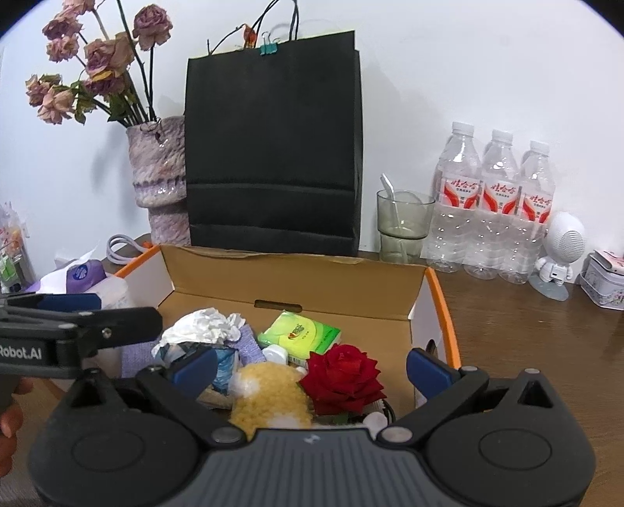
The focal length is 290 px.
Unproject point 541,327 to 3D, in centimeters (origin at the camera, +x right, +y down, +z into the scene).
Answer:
(29.8, 6.0, 28.8)

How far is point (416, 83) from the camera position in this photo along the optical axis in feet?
1.086

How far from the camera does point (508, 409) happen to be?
5.6 centimetres

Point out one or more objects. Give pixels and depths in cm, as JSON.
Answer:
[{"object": "red rose", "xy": [343, 376], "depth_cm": 18.3}, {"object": "black paper bag", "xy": [273, 156], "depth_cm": 34.3}, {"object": "table", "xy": [527, 332], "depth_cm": 28.5}]

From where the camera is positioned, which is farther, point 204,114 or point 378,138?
point 378,138

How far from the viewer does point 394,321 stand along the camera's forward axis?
30.9cm

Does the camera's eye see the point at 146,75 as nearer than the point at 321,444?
No

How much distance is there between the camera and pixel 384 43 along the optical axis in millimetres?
309

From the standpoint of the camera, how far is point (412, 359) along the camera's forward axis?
0.125 metres

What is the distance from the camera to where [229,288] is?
341 millimetres

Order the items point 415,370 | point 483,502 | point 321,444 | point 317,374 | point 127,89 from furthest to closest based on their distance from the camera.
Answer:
point 127,89, point 317,374, point 415,370, point 321,444, point 483,502

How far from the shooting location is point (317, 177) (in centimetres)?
33.7

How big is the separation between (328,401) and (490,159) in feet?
1.244

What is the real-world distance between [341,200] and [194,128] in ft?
0.768

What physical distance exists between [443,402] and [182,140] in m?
0.484

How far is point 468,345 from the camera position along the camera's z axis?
0.276m

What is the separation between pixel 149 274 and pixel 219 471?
33.2cm

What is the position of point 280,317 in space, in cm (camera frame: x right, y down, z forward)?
(-3.3, 3.6, 28.8)
